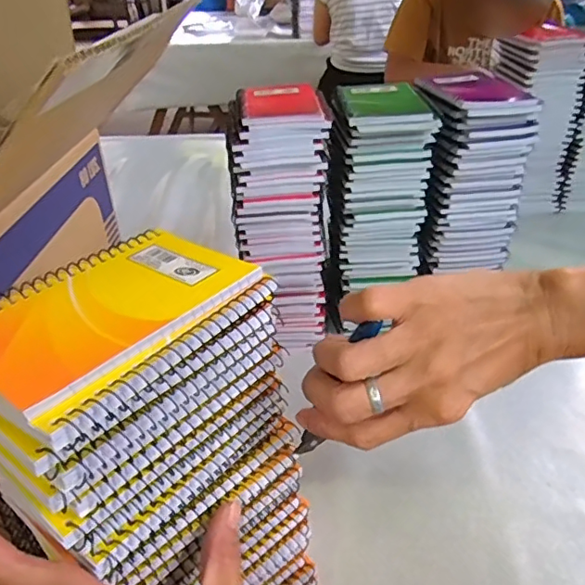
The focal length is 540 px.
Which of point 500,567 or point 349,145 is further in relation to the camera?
point 349,145

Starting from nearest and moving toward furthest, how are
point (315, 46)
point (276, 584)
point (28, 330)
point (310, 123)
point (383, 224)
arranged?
point (28, 330), point (276, 584), point (310, 123), point (383, 224), point (315, 46)

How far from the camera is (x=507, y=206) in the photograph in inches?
24.04

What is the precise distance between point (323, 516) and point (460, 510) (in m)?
0.12

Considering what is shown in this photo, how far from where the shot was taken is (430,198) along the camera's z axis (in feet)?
2.00

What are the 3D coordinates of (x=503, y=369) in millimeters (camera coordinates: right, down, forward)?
(107, 39, 274)

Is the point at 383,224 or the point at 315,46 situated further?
the point at 315,46

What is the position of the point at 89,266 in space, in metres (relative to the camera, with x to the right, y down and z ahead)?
(-0.106, -0.014, 0.284)

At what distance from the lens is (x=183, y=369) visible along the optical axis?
26.0 cm

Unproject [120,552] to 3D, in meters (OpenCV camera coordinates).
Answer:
(-0.077, 0.115, 0.239)

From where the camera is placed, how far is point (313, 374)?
280 mm

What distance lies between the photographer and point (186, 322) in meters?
0.24

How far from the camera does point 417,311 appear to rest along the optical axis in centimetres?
26.3

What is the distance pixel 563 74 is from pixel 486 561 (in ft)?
2.40

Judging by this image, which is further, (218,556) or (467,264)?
(467,264)

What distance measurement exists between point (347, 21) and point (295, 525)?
7.567 feet

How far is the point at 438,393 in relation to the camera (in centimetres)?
25.9

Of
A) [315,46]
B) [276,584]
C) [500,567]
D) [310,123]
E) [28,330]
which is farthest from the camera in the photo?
[315,46]

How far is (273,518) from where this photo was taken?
33.5 centimetres

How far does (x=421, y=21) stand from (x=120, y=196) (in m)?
0.92

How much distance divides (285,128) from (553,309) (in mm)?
339

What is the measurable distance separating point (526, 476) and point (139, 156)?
1.28 m

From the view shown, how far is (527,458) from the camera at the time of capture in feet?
1.71
